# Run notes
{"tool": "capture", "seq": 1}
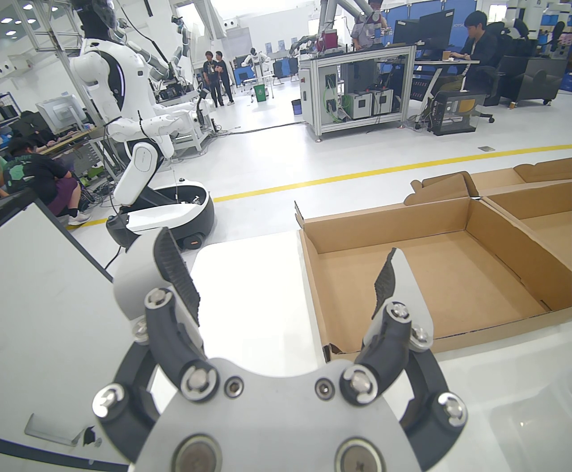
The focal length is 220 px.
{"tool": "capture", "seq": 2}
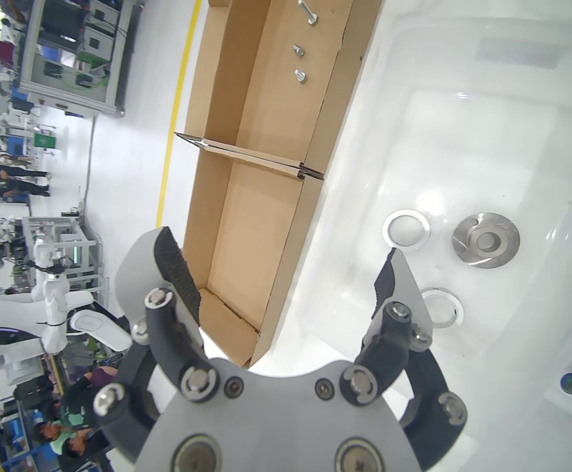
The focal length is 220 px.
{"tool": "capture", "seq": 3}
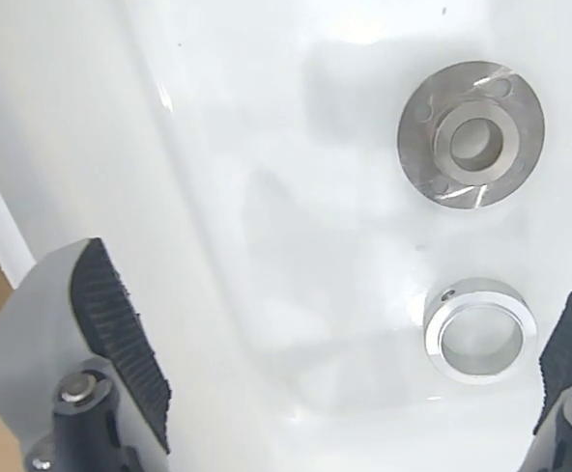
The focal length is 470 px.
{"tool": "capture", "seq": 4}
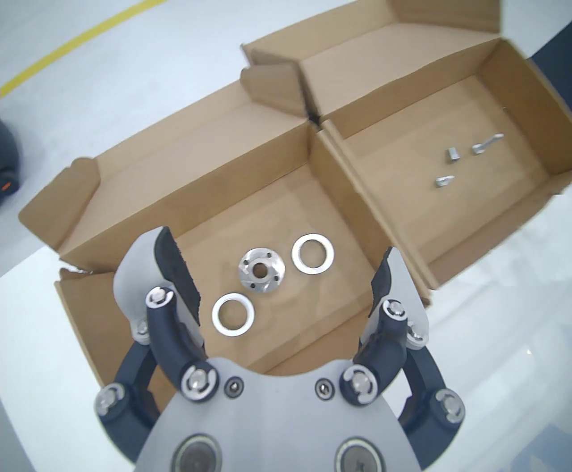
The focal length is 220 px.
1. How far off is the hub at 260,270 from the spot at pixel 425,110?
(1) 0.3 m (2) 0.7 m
1
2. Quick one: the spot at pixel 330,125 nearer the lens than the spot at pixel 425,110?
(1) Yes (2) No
1
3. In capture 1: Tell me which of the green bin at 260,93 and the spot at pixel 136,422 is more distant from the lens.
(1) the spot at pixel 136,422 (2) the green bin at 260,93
2
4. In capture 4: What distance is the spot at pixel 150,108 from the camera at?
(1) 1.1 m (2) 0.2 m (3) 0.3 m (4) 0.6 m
1
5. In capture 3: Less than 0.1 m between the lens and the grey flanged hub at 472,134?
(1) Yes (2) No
2
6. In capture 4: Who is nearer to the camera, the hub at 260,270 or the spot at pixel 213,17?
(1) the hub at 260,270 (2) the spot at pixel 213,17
1
